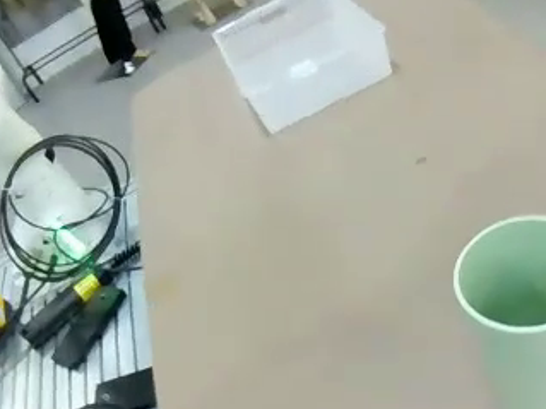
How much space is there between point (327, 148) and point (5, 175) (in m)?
0.54

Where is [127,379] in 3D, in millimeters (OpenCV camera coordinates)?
(-206, 236, 825)

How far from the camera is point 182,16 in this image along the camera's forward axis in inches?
163.59

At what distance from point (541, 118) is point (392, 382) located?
364 millimetres

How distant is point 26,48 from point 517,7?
324.8 cm

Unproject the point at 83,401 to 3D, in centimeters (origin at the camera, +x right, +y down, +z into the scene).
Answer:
(-28.2, 27.7, 84.6)

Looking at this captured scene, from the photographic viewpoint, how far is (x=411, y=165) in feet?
2.27

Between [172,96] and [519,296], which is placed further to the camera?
[172,96]

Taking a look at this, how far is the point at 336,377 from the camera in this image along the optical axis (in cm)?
52.8

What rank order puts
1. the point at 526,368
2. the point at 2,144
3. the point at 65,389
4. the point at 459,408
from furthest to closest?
the point at 2,144 > the point at 65,389 > the point at 459,408 > the point at 526,368

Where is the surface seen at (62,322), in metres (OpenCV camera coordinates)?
(-0.348, 0.185, 0.970)

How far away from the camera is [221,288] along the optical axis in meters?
0.68

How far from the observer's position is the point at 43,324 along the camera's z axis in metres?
0.97

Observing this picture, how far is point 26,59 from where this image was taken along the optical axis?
164.15 inches

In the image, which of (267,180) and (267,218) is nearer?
(267,218)

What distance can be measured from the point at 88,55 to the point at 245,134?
3811 mm

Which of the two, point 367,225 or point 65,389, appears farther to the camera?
point 65,389

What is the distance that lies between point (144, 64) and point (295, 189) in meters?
3.23

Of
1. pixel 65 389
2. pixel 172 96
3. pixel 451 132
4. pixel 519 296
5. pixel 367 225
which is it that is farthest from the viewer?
pixel 172 96

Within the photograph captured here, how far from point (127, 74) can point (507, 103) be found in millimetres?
3344

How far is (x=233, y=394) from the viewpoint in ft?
1.84

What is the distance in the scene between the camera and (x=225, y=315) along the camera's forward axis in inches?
25.28

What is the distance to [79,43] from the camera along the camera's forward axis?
4222mm
